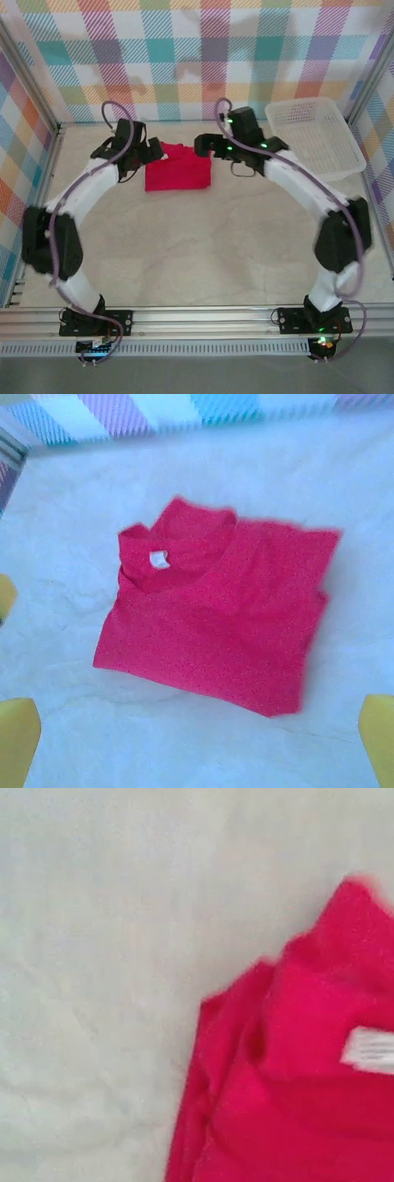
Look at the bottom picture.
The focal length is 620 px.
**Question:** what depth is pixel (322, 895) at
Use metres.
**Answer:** 0.310 metres.

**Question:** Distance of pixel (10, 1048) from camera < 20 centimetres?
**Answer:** No.

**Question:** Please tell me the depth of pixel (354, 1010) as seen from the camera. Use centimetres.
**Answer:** 23.8 centimetres.

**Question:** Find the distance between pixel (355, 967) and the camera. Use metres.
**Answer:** 0.269 metres.

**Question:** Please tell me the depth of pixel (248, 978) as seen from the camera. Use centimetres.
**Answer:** 26.9 centimetres.

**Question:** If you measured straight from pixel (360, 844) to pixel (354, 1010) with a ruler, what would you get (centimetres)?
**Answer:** 12.2 centimetres.

